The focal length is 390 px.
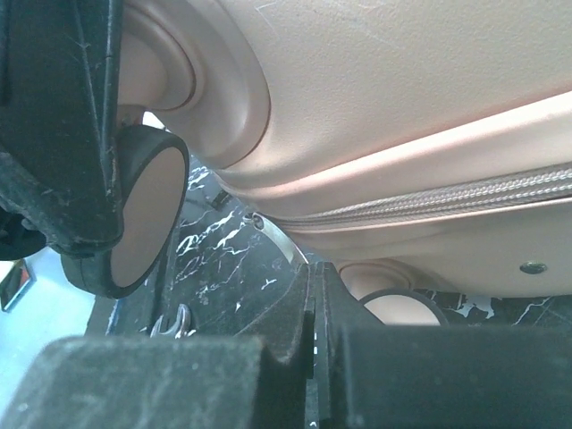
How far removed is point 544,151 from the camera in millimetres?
94

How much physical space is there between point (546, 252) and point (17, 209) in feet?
0.522

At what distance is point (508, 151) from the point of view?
0.098 m

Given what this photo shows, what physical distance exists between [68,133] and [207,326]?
11.27 inches

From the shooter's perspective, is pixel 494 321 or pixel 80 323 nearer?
pixel 494 321

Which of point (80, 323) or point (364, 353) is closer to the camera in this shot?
point (364, 353)

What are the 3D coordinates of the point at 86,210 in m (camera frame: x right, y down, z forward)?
(-0.043, -0.001, 0.088)

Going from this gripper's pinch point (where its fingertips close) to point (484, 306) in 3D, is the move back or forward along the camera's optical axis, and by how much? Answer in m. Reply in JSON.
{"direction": "forward", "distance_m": 0.053}

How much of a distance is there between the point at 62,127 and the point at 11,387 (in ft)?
2.038

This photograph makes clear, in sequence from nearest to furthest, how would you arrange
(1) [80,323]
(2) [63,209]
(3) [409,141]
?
(2) [63,209]
(3) [409,141]
(1) [80,323]

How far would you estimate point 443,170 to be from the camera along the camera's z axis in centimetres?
11.1

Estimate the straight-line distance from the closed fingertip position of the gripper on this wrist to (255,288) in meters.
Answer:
0.200

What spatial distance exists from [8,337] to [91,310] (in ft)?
0.890

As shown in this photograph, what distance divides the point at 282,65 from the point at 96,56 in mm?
49

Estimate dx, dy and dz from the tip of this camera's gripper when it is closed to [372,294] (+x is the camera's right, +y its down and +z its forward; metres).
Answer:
(0.033, 0.021, 0.049)

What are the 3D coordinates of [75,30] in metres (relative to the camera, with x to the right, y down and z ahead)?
(-0.052, -0.045, 0.100)

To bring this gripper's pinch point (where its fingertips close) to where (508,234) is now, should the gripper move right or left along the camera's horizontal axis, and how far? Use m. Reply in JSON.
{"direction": "right", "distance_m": 0.066}

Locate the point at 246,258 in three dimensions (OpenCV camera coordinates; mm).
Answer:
(-37, 42, 374)

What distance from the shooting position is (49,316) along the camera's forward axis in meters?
0.612

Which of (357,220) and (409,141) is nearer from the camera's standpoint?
(409,141)

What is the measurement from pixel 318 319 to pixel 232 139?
0.078 m

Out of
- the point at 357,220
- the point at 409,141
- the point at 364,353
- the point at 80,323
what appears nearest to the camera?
the point at 364,353

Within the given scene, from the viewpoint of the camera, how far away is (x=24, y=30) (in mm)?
89

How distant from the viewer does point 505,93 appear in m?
0.093

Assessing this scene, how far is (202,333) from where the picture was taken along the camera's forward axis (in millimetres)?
350

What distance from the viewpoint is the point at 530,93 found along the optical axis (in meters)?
0.090

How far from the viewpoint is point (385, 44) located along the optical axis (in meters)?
0.099
